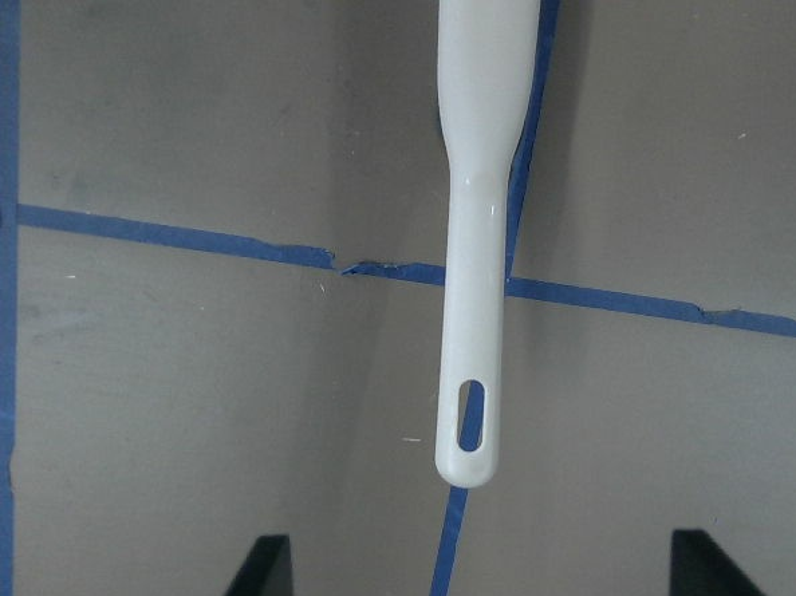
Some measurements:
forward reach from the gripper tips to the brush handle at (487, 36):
9cm.
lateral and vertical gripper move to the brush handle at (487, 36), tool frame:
Right 1cm, up 16cm.
